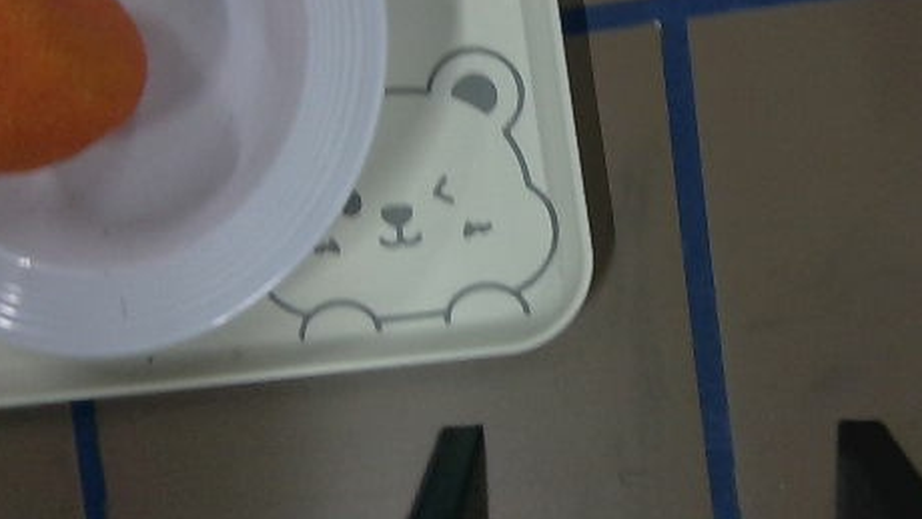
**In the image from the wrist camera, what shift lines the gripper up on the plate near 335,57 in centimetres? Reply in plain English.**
Shift it 10.4 centimetres to the left and 6.6 centimetres up.

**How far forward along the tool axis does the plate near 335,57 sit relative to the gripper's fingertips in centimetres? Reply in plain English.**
I'd say 18.6 centimetres.

